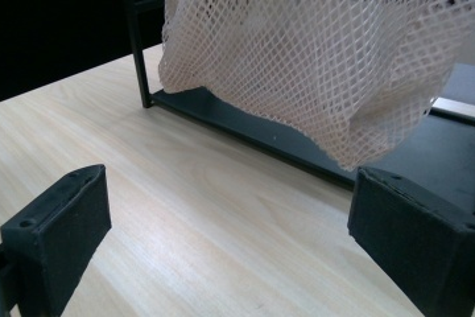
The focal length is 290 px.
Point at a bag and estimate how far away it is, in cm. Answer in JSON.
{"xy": [317, 66], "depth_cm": 20.8}
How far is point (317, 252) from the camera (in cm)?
24.0
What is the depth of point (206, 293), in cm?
21.8
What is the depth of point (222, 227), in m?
0.263
